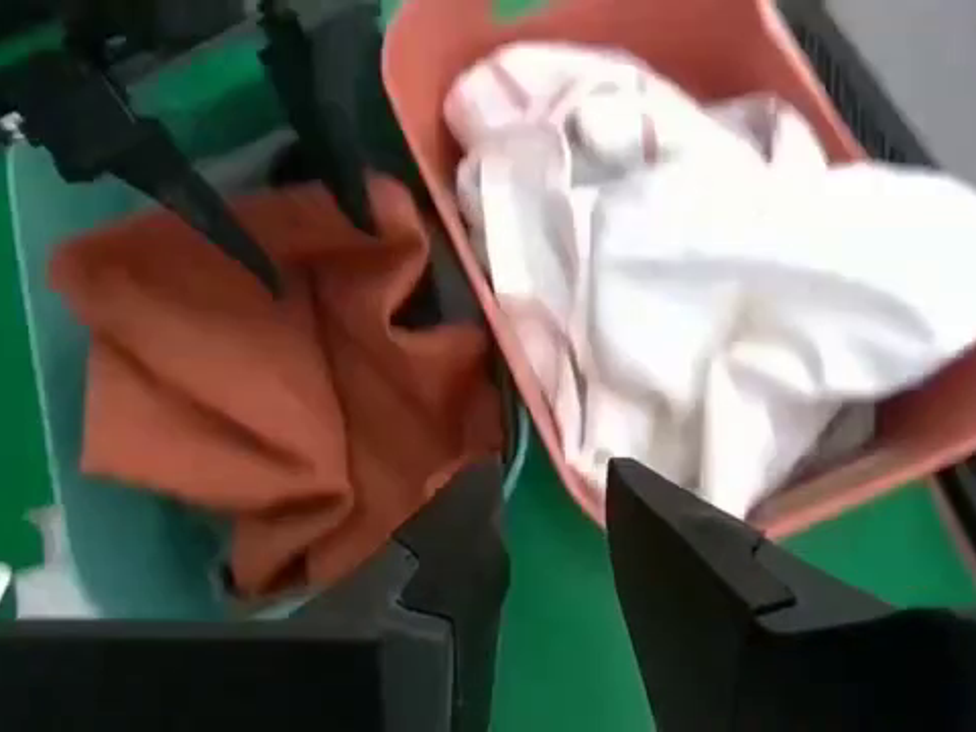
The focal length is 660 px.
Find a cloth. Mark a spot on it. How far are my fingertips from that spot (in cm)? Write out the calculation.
Where the fingertips would meet: pixel (556, 481), depth ≈ 10.9 cm
Cloth: pixel (283, 409), depth ≈ 25.9 cm
Forward = object depth - fingertip depth = 25.9 - 10.9 = 15.0 cm
Right of the fingertips ≈ -9.3 cm
Down from the fingertips ≈ -0.2 cm
Total distance = √(forward² + right² + down²) = √(15.0² + (-9.3)² + (-0.2)²) = 17.7 cm
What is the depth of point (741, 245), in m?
0.219
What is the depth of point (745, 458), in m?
0.222
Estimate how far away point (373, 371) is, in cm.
28.7
